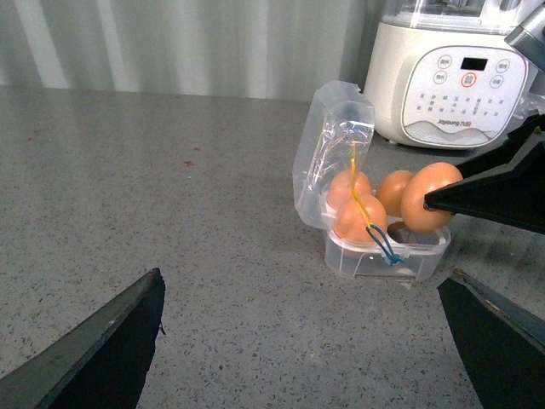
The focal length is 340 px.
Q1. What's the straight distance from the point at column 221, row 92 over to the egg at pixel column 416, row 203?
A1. roughly 595 millimeters

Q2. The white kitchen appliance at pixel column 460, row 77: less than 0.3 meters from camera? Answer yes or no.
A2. no

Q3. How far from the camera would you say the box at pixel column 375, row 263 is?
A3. roughly 268 millimeters

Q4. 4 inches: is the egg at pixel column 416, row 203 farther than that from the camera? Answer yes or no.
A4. yes

